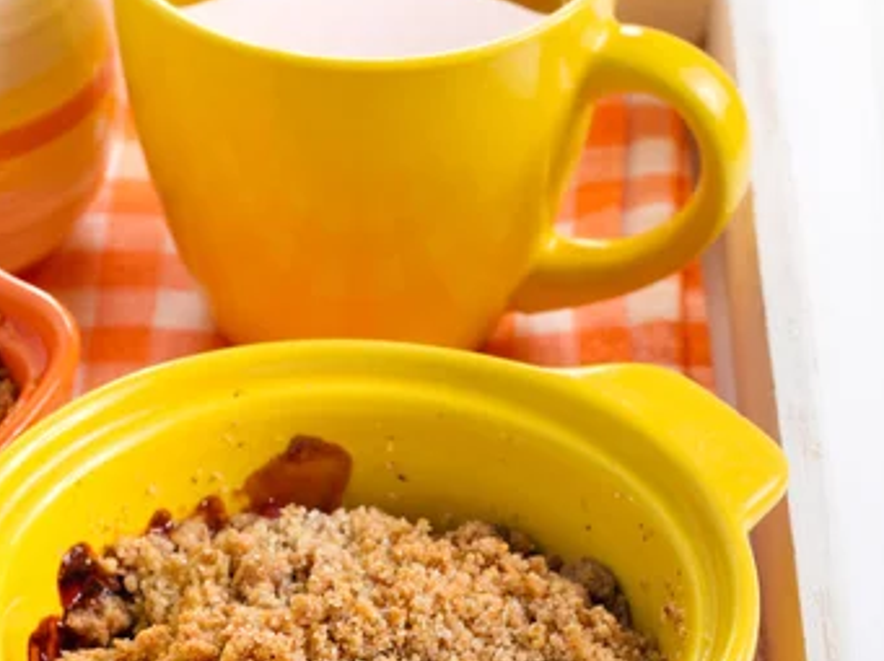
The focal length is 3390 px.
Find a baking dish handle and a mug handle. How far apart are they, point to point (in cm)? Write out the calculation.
Baking dish handle: at (698, 434), depth ≈ 51.5 cm
Mug handle: at (711, 190), depth ≈ 55.9 cm
Offset across the image ≈ 4.2 cm
Depth offset = 55.9 − 51.5 = 4.4 cm
Distance = √(offset across the image² + depth offset²) = √(4.2² + 4.4²) = 6.1 cm
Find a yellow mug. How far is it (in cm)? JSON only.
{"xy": [408, 128], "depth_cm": 53.3}
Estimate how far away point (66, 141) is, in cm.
58.5
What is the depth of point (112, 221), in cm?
62.0
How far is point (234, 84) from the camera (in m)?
0.534
